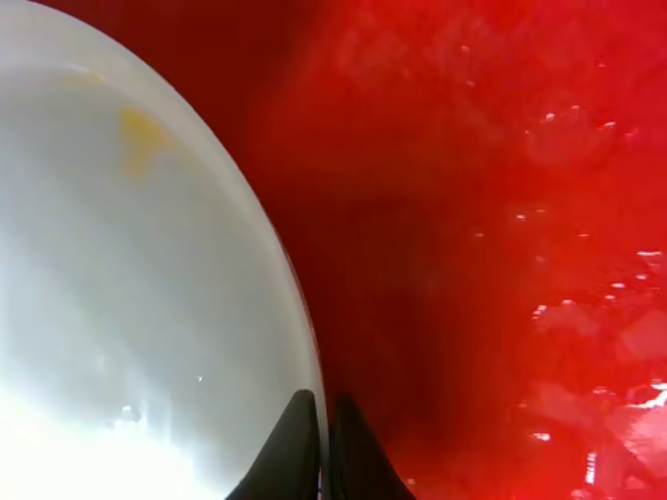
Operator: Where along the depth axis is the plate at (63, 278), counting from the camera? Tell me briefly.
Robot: Seen from the camera, the plate at (63, 278) lies at a depth of 11.7 cm.
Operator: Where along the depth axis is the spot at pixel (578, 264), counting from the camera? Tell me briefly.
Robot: Seen from the camera, the spot at pixel (578, 264) lies at a depth of 8.6 cm.
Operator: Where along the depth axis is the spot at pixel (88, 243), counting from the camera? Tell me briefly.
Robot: Seen from the camera, the spot at pixel (88, 243) lies at a depth of 11.3 cm.
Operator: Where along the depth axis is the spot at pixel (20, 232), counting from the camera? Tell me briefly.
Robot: Seen from the camera, the spot at pixel (20, 232) lies at a depth of 12.0 cm.
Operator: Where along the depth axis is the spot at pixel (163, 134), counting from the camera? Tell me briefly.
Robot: Seen from the camera, the spot at pixel (163, 134) lies at a depth of 10.4 cm.
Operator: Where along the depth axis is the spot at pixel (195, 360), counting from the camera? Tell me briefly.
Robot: Seen from the camera, the spot at pixel (195, 360) lies at a depth of 10.7 cm.
